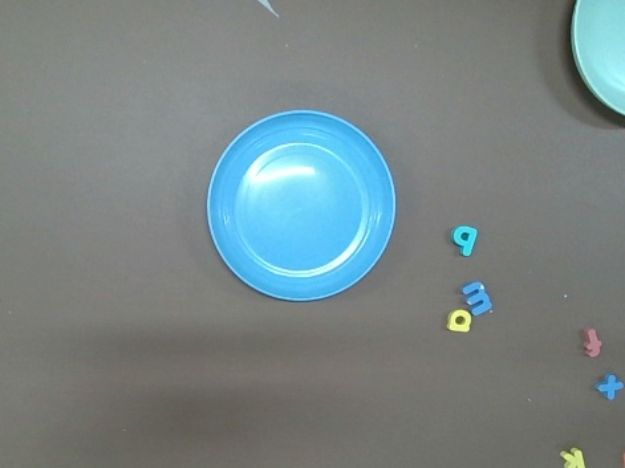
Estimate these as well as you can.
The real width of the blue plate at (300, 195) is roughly 19.7cm.
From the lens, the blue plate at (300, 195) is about 55.2cm away.
